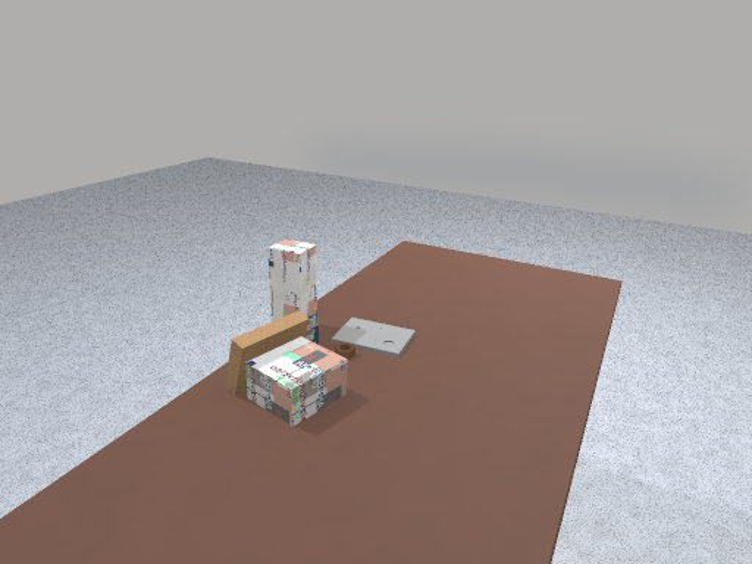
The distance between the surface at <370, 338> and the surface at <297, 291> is 166 mm.
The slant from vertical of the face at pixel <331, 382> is 0 degrees.
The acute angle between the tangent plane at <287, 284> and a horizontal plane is 90 degrees.
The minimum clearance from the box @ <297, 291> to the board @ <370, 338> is 51 mm.
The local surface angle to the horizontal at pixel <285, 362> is 0 degrees.
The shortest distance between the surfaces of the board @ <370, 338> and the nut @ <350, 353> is 14 mm.
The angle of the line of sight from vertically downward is 67 degrees.
